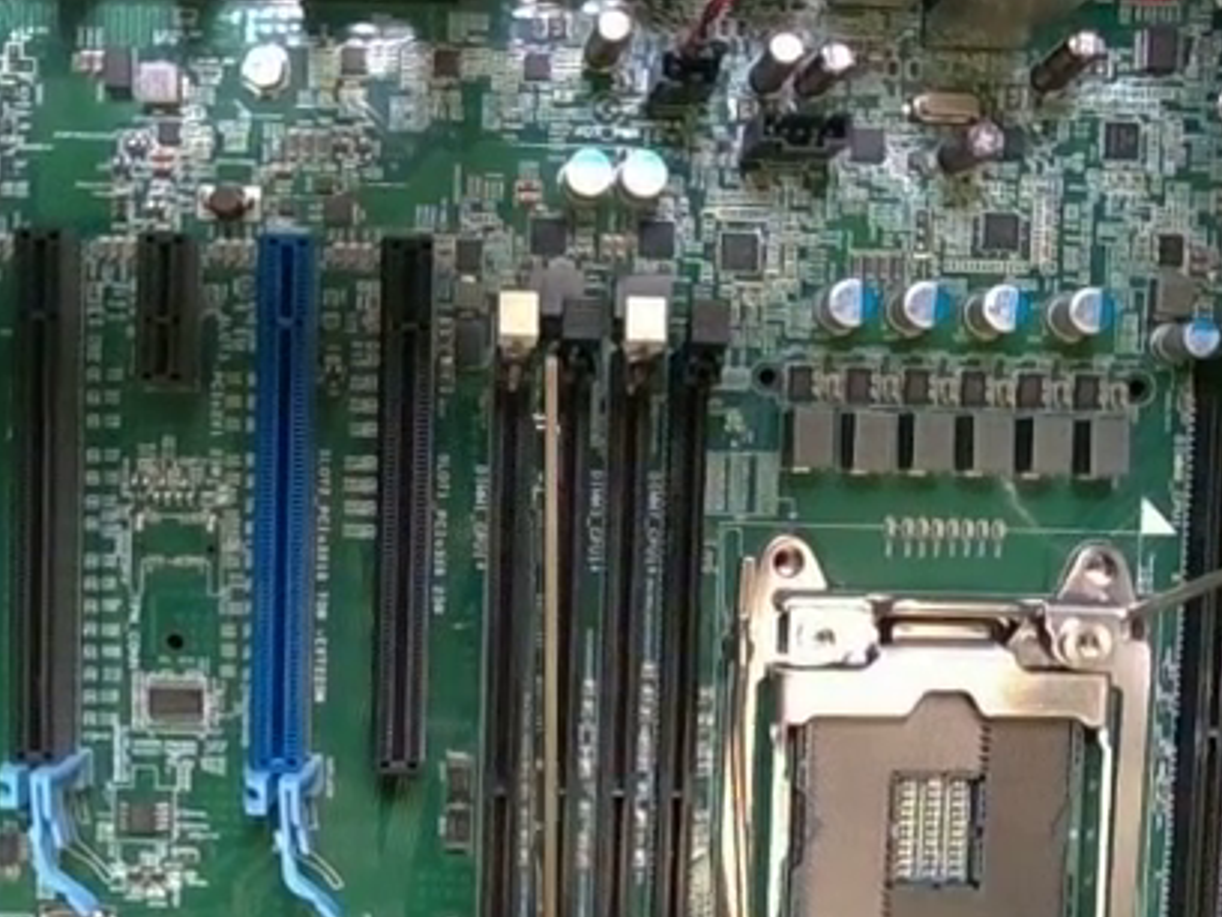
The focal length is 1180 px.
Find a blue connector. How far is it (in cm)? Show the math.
Location: (280, 765)
Edge pixels: (270, 235), (294, 894)
Size in the image = √((294 − 270)² + (894 − 235)²) = 659 px
Real size ≈ 10.9 cm
Depth = focal length × real size ÷ size in the image = 1180 × 10.9 ÷ 659 = 19.5 cm
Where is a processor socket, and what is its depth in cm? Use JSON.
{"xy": [938, 756], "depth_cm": 20.9}
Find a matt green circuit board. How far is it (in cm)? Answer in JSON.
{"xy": [435, 121], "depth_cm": 20.5}
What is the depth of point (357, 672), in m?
0.210
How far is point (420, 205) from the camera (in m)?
0.206
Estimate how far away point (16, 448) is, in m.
0.204
